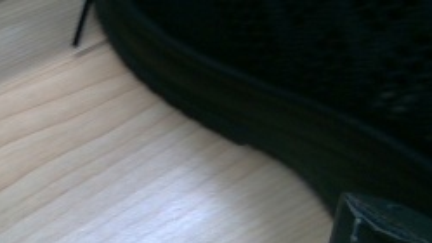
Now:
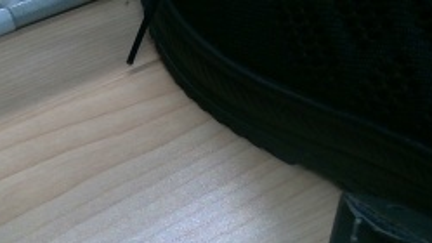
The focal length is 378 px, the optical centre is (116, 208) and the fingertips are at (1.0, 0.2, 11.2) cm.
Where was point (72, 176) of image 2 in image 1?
[17, 167]
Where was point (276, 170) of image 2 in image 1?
[226, 152]
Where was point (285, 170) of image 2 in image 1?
[235, 151]
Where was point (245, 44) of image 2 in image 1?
[186, 22]
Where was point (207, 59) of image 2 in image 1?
[151, 40]
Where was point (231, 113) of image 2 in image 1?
[179, 95]
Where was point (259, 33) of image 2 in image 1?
[199, 11]
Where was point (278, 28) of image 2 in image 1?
[216, 4]
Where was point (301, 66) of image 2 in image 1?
[240, 44]
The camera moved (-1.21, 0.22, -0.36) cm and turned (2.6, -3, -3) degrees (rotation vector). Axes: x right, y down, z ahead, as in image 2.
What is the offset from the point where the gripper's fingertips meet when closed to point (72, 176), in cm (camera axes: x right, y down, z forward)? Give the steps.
Match in image 1: (17, 167)
Lens distortion: small
Without the rotation = (17, 167) rotated by (-2.6, 3, 3) degrees = (40, 180)
Shift in x = 40 - 72 = -32 px
Pixels from centre = 40 - 116 = -76 px
Depth = (focal length · move right - pixels from centre · move ahead) / shift = (378 · (-1.21) - (-76) · (-0.36)) / (-32) = (-457.38 - 27.36) / (-32) = -484.74 / (-32) = 15.1 cm
Right of the camera = (x - centre x) · depth / focal length = (72 - 116) · 15.1 / 378 = -1.8 cm
Down from the camera = (y - centre y) · depth / focal length = (176 - 208) · 15.1 / 378 = -1.3 cm
Offset = (right, down, depth) - fingertips = (-1.8, -1.3, 15.1) - (1.0, 0.2, 11.2) = (-2.8, -1.5, 3.9) cm
Between the fingers? no
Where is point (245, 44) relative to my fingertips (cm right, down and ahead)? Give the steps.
Match in image 1: (186, 22)
Lens distortion: small
Without the rotation = (186, 22) rotated by (-2.6, 3, 3) degrees = (214, 45)
Shift in x = 214 - 245 = -31 px
Pixels from centre = 214 - 116 = 98 px
Depth = (focal length · move right - pixels from centre · move ahead) / shift = (378 · (-1.21) - 98 · (-0.36)) / (-31) = (-457.38 - (-35.28)) / (-31) = -422.1 / (-31) = 13.6 cm
Right of the camera = (x - centre x) · depth / focal length = (245 - 116) · 13.6 / 378 = 4.6 cm
Down from the camera = (y - centre y) · depth / focal length = (44 - 208) · 13.6 / 378 = -5.9 cm
Offset = (right, down, depth) - fingertips = (4.6, -5.9, 13.6) - (1.0, 0.2, 11.2) = (3.6, -6.1, 2.4) cm
Between the fingers? no
